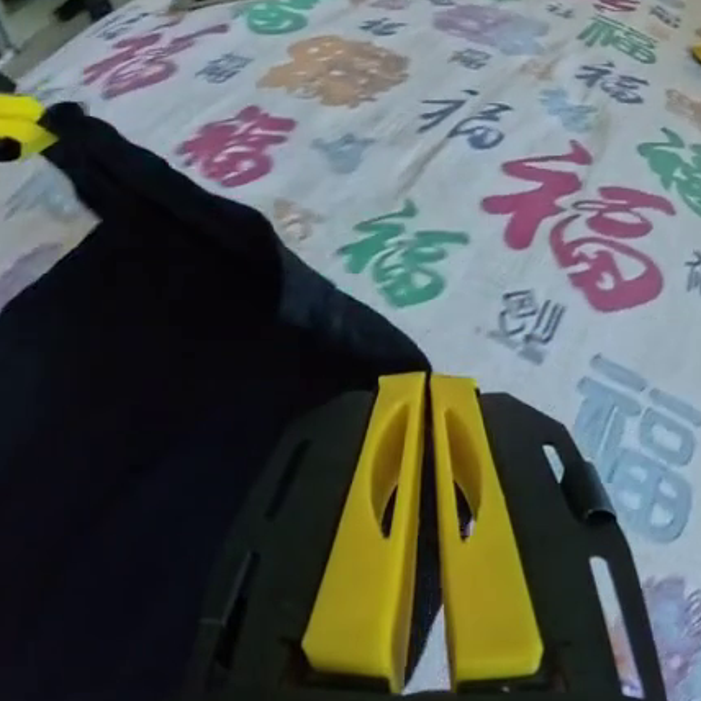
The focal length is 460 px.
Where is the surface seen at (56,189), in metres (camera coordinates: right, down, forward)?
(-0.352, -0.192, 0.478)

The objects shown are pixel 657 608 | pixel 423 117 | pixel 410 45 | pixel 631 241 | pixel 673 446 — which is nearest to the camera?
pixel 657 608

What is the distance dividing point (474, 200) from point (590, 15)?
23.28 inches

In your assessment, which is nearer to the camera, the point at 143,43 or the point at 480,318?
the point at 480,318

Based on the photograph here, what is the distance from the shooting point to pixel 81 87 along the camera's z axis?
57.3 cm

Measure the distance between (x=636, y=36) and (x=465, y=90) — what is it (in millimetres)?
441

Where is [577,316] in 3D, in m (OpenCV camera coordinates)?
(0.200, -0.033, 0.374)

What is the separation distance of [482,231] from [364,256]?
0.114 metres

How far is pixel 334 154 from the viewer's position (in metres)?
0.467

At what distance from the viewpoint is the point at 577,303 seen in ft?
1.246

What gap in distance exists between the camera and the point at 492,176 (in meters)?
0.446

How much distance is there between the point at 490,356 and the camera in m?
0.361

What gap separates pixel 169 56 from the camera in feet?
1.901

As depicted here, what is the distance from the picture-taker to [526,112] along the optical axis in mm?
496

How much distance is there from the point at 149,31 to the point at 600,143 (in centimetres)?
70.2

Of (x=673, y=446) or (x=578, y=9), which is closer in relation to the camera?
(x=673, y=446)

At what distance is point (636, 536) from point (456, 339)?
0.212 m

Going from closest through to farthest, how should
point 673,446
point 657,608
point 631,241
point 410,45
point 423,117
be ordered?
1. point 657,608
2. point 673,446
3. point 631,241
4. point 423,117
5. point 410,45

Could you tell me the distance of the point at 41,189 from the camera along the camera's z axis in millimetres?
481

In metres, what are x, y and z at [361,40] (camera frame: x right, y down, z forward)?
(-0.001, -0.442, 0.581)

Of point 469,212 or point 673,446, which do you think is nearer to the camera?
point 673,446

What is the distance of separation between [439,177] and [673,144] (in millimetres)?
354

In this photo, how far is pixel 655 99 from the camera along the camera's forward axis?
1.728 ft
